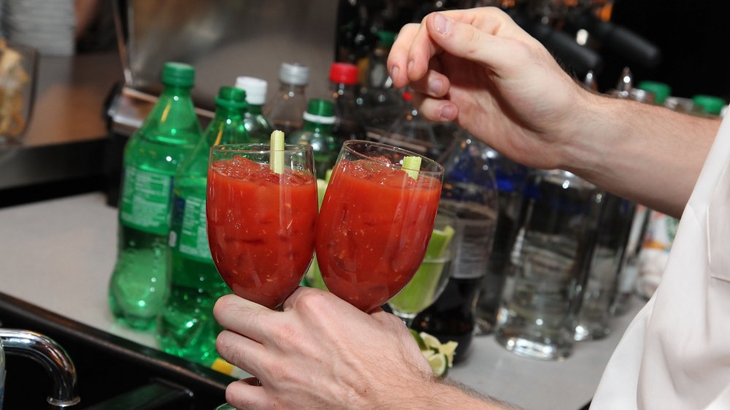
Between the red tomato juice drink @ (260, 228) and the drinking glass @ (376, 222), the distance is 86 millimeters.
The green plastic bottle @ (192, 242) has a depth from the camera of 1169 millimeters.
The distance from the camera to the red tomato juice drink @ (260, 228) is 914 millimeters.
